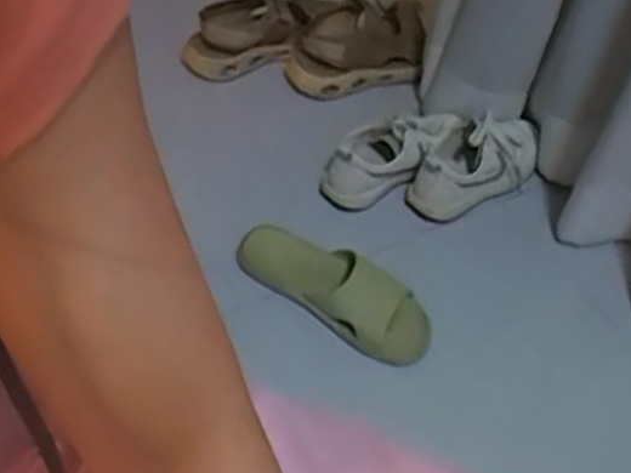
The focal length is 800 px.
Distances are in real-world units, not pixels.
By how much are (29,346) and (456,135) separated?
2.741 ft

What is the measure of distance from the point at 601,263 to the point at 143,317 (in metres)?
0.787

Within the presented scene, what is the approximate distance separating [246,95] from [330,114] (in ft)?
0.592

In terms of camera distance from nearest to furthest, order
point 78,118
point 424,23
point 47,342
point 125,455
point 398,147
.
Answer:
point 78,118, point 47,342, point 125,455, point 398,147, point 424,23

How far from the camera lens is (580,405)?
1017 millimetres

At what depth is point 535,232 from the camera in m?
0.982

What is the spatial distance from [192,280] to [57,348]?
0.180 ft

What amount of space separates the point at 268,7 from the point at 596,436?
0.724 metres

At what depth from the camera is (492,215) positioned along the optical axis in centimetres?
98.9

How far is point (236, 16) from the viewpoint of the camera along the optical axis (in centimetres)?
119.2

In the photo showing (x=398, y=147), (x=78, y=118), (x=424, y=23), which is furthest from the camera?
(x=424, y=23)

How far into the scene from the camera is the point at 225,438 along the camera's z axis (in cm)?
29.6

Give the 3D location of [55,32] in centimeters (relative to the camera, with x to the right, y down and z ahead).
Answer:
(-6.1, -4.8, 18.7)

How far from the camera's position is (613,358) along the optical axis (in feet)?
3.156

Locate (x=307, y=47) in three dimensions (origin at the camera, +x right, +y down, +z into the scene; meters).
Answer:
(-0.011, -0.270, 1.152)

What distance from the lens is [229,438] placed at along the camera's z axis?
0.978 ft

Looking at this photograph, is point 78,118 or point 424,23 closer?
point 78,118

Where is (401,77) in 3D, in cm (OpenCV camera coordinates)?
(11.6, -21.7, 109.3)

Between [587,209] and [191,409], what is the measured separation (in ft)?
2.711

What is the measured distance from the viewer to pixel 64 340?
233 millimetres

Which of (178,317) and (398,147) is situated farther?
(398,147)

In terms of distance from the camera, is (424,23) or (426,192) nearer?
(426,192)

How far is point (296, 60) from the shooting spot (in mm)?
1148
